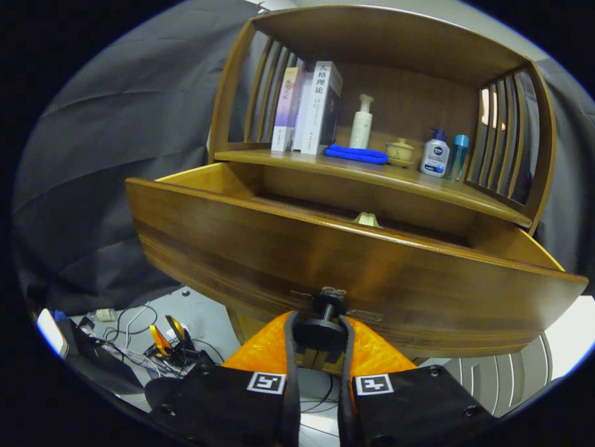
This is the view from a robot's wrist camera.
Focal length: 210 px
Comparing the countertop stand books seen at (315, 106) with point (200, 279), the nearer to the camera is point (200, 279).
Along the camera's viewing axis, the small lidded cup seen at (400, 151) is 44 centimetres out.
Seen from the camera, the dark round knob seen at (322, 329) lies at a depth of 12 centimetres.
